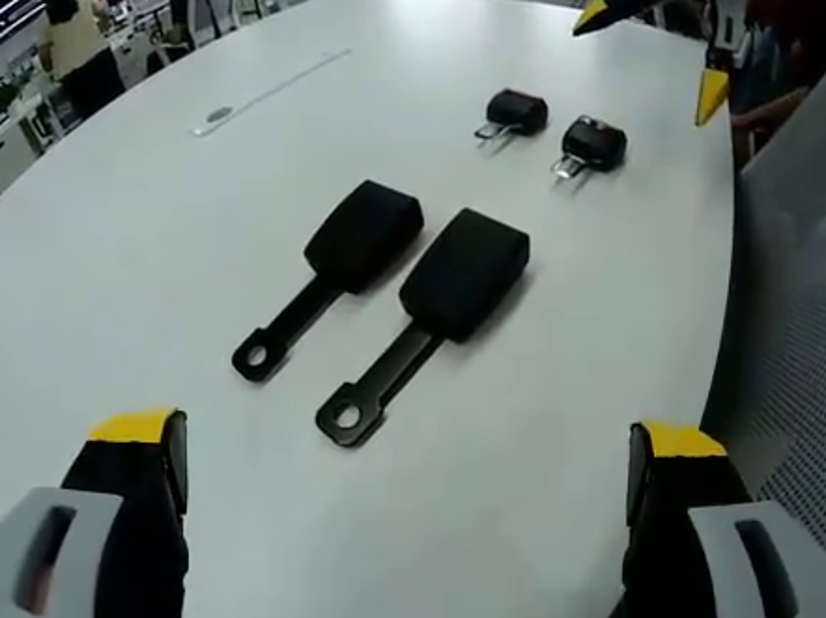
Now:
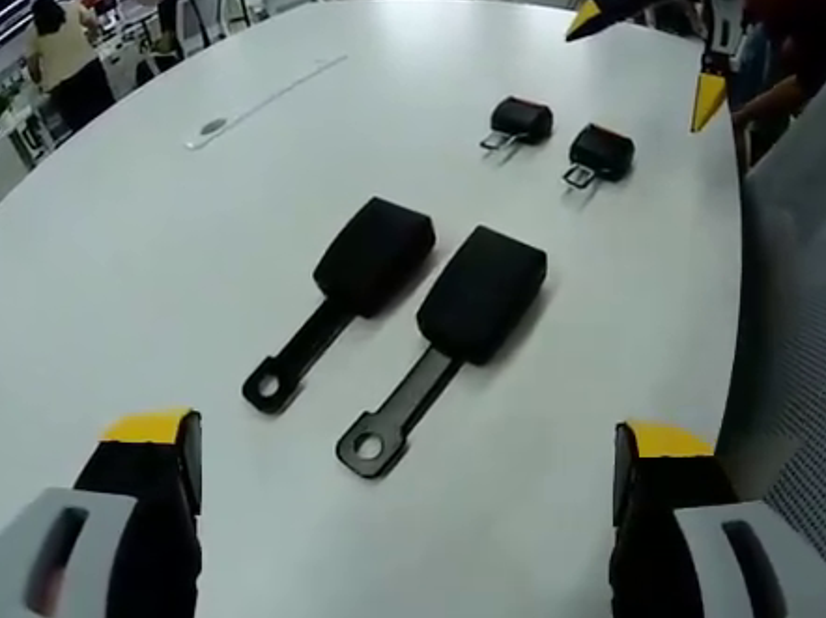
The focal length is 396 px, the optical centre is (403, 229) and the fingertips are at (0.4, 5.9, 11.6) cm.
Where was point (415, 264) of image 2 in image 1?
[403, 244]
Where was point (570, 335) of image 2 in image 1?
[555, 318]
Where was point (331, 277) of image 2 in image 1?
[322, 255]
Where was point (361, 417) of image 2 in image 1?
[341, 387]
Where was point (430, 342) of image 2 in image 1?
[412, 319]
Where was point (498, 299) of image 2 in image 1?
[480, 279]
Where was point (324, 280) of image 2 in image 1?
[314, 258]
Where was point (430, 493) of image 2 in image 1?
[410, 466]
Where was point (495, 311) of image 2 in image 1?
[476, 290]
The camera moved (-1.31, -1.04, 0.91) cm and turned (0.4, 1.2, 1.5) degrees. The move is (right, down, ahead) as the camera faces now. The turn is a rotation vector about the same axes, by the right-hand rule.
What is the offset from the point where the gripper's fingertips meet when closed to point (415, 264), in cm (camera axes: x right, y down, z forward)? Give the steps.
Same point in image 1: (403, 244)
Lens distortion: small
Without the rotation = (403, 244) rotated by (-0.4, -1.2, -1.5) degrees = (395, 247)
Disparity in x = 395 - 415 = -20 px
Pixels from centre = 395 - 403 = -8 px
Depth = (focal length · move right - pixels from centre · move ahead) / disparity = (396 · (-1.31) - (-8) · 0.91) / (-20) = (-518.76 - (-7.28)) / (-20) = -511.48 / (-20) = 25.6 cm
Right of the camera = (x - centre x) · depth / focal length = (415 - 403) · 25.6 / 396 = 0.8 cm
Down from the camera = (y - centre y) · depth / focal length = (264 - 229) · 25.6 / 396 = 2.3 cm
From the fingertips = (right, down, depth) - fingertips = (0.8, 2.3, 25.6) - (0.4, 5.9, 11.6) = (0.4, -3.6, 14.0) cm
Between the fingers? no
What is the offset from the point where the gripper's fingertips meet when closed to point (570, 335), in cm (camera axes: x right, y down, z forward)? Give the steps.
Same point in image 1: (555, 318)
Lens distortion: too large to triangulate
Depth ≈ 21.8 cm
Right of the camera ≈ 10.1 cm
Down from the camera ≈ 6.4 cm
From the fingertips = (right, down, depth) - fingertips = (10.1, 6.4, 21.8) - (0.4, 5.9, 11.6) = (9.7, 0.5, 10.2) cm
Between the fingers? no
